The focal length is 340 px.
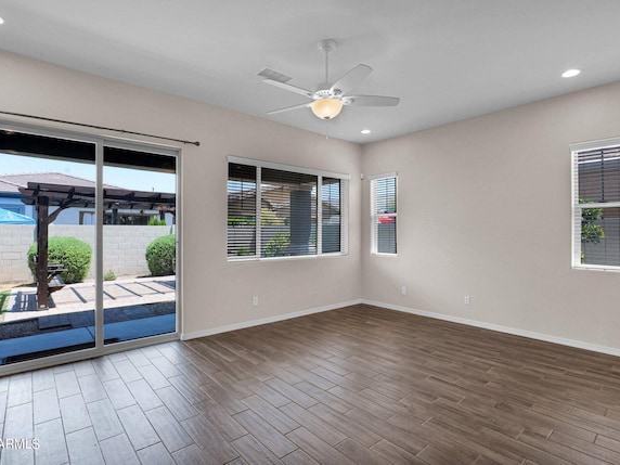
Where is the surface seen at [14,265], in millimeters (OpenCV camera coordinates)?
(-2818, 310, 3221)

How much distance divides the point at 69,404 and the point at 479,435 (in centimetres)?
300

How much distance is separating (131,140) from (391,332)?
3971 mm

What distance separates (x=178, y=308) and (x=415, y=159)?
4.18 metres

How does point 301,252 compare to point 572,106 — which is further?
point 301,252

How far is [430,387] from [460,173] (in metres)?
3.23

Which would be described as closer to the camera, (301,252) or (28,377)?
(28,377)

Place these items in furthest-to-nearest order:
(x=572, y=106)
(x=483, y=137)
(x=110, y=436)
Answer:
(x=483, y=137) → (x=572, y=106) → (x=110, y=436)

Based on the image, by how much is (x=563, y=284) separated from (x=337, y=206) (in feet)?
11.2

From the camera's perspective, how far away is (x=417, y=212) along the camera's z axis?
5494mm

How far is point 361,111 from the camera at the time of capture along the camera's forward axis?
450cm

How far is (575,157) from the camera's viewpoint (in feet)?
13.1

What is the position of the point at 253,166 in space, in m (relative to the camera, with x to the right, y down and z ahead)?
(-0.82, -0.95, 4.87)

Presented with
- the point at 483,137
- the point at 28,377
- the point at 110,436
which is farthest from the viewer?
the point at 483,137

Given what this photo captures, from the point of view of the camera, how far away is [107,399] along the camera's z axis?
2.70 m

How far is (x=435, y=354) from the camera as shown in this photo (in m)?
3.70

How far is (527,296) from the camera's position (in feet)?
14.2

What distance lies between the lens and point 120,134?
3720mm

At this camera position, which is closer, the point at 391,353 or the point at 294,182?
the point at 391,353

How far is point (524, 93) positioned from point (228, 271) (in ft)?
13.9

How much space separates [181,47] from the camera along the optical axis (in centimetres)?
300

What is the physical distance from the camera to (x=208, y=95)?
409 centimetres

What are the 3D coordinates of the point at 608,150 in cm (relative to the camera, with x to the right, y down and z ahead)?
(332, -92, 378)
